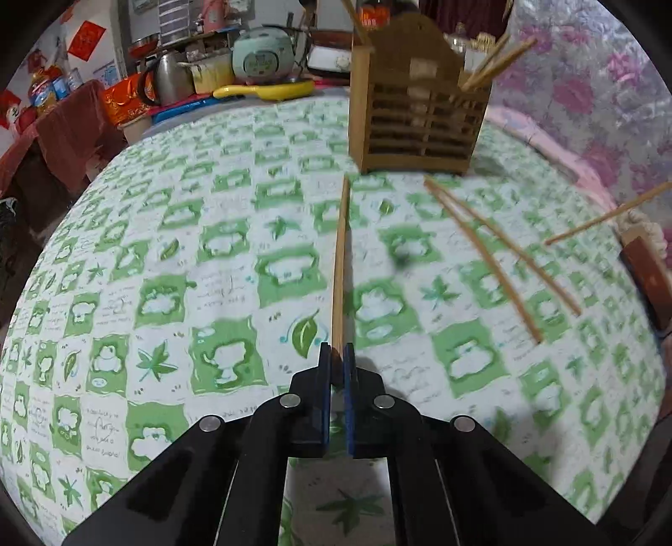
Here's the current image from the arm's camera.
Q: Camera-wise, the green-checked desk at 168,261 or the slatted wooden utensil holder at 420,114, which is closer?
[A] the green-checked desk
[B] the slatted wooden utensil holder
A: [A]
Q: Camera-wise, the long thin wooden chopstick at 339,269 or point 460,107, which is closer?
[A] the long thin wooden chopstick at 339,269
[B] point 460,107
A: [A]
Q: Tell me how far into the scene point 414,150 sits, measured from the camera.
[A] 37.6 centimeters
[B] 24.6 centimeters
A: [B]
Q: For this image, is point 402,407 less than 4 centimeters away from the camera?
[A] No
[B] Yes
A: [A]
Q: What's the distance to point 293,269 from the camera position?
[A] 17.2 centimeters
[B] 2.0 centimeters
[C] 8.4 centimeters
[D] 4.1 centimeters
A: [A]
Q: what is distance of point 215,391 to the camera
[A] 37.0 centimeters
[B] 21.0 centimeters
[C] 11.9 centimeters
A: [C]
